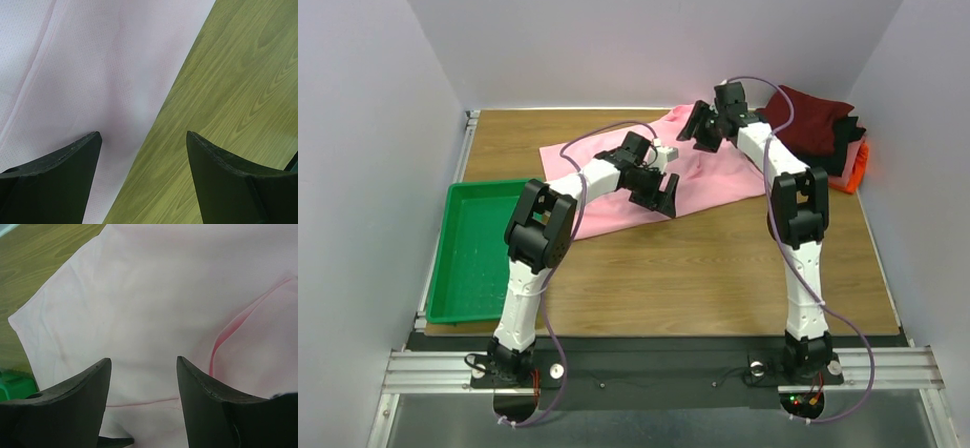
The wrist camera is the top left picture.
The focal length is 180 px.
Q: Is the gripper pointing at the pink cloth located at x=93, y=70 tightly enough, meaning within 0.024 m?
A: nope
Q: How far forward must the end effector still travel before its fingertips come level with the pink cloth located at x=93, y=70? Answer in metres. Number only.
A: 0.031
